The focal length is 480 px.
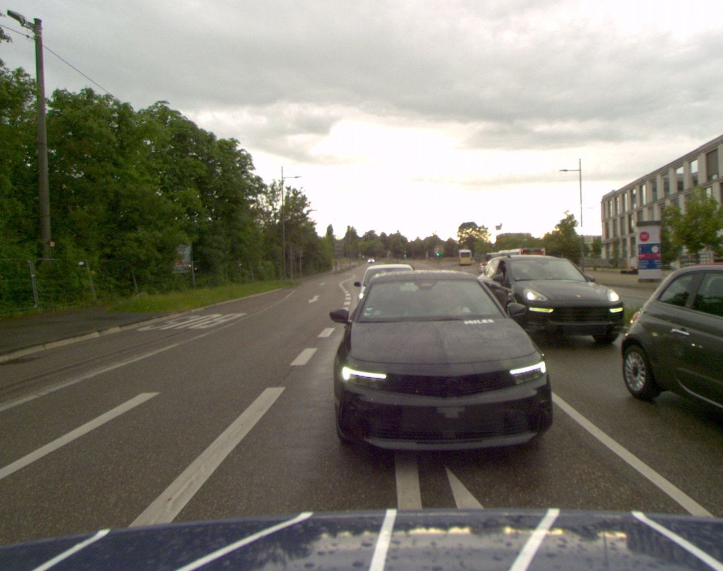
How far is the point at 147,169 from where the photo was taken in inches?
1227

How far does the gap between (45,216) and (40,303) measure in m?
4.04

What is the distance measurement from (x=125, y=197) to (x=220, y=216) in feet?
46.0

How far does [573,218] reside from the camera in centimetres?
4621

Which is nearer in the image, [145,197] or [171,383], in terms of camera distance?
[171,383]

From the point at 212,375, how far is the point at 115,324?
875 cm

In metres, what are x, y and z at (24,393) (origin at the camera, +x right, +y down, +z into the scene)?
(-5.01, 1.60, 7.60)

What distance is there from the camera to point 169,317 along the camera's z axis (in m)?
17.2

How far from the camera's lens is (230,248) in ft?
129

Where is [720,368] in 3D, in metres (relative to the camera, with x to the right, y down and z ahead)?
(2.81, 0.64, 3.58)

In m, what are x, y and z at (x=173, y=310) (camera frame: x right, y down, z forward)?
(-6.98, 0.89, 18.57)

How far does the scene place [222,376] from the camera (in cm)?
786

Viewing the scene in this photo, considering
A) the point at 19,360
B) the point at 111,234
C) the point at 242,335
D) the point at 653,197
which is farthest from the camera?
the point at 653,197

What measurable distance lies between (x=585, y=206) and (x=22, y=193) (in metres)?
37.9

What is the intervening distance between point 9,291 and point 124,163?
1174 cm

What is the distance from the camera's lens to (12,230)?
20390mm

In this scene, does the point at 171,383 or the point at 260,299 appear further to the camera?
the point at 260,299

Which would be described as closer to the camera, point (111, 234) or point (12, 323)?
point (12, 323)

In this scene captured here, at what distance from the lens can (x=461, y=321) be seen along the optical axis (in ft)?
17.9

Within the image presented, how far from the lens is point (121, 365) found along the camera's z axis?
9.63 meters

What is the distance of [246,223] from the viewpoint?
40368 millimetres

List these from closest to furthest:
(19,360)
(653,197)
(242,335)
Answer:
(19,360) < (242,335) < (653,197)

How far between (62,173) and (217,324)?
41.3ft
